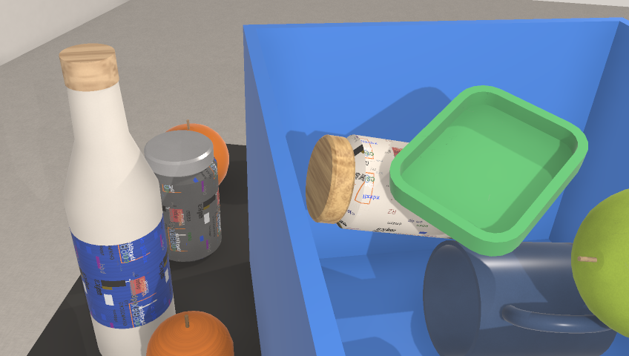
Distance, the mug at (x=503, y=300) to the tray at (x=487, y=168) in centimeters? Use a full sentence. -> The mug at (x=503, y=300) and the tray at (x=487, y=168) sit about 8.0 cm from each other.
Less than 70 cm between the lens and pixel (x=369, y=334)? Write 1 for yes and 0 for no. -> 1
the depth at the bottle at (x=113, y=209) in centimeters? Use a full sentence. -> From the viewpoint of this photo, the bottle at (x=113, y=209) is 35.8 cm away.
Tell me the distance from the viewpoint to the tray at (x=487, y=168). I need it in centimeters. Use a full sentence. -> The tray at (x=487, y=168) has a depth from the camera of 35.5 cm.
How much farther off is the jar at (x=187, y=193) than the mug at (x=503, y=300) in centimeters? Use a full sentence. -> From the camera, the jar at (x=187, y=193) is more distant than the mug at (x=503, y=300) by 12.9 cm.
Depth estimate for pixel (x=339, y=127), please. I need it in centimeters. Use a full sentence. -> The range from the camera to pixel (x=339, y=127) is 46.6 cm.
From this vantage point, how far off is pixel (x=87, y=213) in centimeters? Use a full sentence. -> The distance from the camera to pixel (x=87, y=213) is 35.8 cm.
Give me the range from the camera to pixel (x=165, y=4). I need it in centimeters. Use a full sentence. -> Looking through the camera, pixel (x=165, y=4) is about 419.2 cm away.
